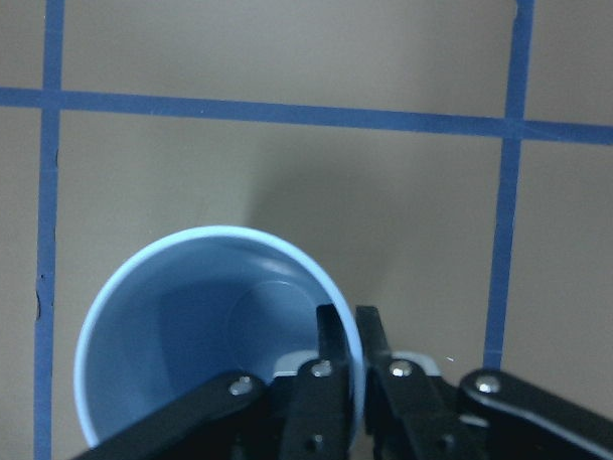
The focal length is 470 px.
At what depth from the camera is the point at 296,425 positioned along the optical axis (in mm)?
90

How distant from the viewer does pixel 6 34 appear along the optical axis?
24.6 cm

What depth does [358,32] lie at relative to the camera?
0.24 metres

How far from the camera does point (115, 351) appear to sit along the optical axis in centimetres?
16.1

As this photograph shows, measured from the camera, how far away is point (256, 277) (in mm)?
223

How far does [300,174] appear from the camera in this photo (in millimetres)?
246

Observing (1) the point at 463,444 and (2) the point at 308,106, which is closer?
(1) the point at 463,444

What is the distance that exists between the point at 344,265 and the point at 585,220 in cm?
12.8

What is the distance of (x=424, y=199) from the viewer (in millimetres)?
245

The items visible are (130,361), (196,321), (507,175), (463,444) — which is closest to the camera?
(463,444)

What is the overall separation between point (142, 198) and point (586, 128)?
234 millimetres

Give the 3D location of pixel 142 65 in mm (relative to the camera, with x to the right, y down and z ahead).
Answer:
(-85, -85, 245)

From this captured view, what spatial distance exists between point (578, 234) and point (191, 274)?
19.8cm

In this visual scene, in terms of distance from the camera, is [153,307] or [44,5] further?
[44,5]

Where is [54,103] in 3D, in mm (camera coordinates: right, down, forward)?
(-132, -67, 248)

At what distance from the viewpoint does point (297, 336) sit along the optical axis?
237mm

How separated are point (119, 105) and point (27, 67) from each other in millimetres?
52

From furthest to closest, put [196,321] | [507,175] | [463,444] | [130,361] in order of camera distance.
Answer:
1. [507,175]
2. [196,321]
3. [130,361]
4. [463,444]

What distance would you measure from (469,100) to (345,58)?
67 mm

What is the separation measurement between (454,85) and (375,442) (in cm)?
18.6

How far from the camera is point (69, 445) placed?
26.6cm

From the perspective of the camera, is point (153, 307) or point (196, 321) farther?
point (196, 321)

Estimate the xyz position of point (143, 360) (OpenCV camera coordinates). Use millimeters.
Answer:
(-60, 48, 175)
